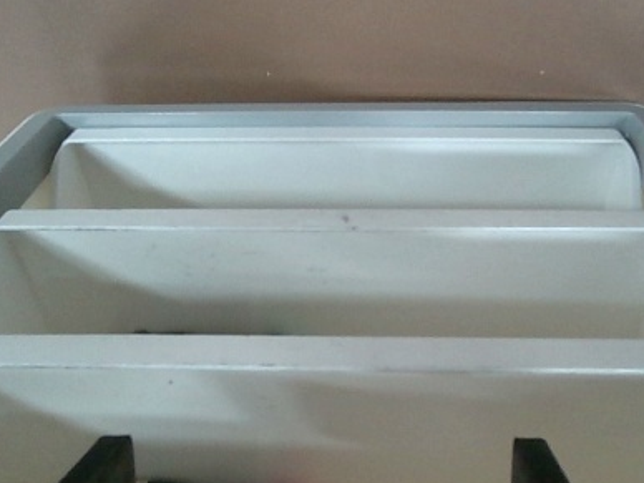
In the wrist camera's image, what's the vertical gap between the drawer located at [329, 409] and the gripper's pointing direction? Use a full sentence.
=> The up/down offset of the drawer located at [329, 409] from the tool axis, in the gripper's own frame, is 0.8 centimeters up.
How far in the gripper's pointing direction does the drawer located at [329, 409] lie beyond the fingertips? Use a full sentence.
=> Measured along the approach axis, the fingertips are short of the drawer located at [329, 409] by 2.6 centimeters.
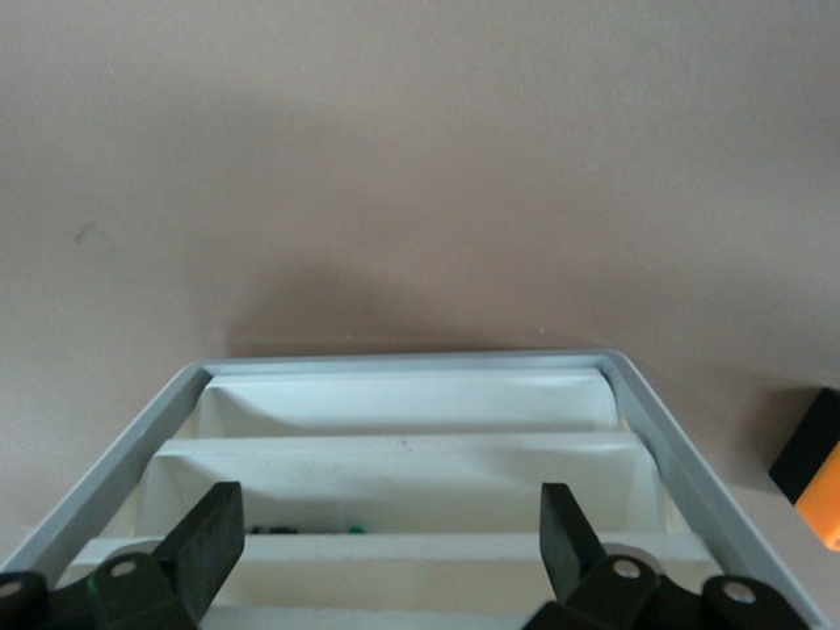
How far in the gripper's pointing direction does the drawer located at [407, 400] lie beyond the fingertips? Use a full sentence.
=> Measured along the approach axis, the fingertips are short of the drawer by 16.0 centimeters.
